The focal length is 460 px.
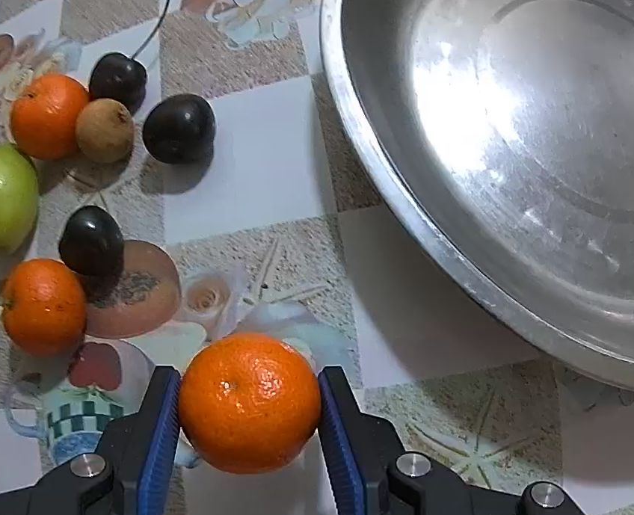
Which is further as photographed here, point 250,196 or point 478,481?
point 250,196

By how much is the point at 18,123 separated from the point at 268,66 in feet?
0.369

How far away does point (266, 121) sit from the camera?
17.7cm

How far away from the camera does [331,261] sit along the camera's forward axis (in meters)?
0.160

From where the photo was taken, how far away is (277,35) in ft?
0.613

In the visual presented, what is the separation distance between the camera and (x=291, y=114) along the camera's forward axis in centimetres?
17.6

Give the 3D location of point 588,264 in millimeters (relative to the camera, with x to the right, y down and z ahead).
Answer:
(100, 2, 146)

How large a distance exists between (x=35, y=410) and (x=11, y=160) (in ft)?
0.361

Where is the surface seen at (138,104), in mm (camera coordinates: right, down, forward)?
(-78, -70, 188)

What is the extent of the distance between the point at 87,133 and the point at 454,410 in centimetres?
17.2

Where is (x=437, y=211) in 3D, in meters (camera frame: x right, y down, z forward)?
(0.038, -0.014, 0.140)

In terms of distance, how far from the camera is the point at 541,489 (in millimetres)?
71

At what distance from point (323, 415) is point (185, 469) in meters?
0.072

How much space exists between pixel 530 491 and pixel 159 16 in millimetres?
241

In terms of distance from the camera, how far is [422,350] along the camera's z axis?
148mm

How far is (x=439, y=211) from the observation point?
142 mm

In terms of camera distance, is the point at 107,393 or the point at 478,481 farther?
the point at 107,393

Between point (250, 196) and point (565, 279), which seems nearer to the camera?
point (565, 279)

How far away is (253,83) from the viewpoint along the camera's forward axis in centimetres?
18.3

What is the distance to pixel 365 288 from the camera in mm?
156
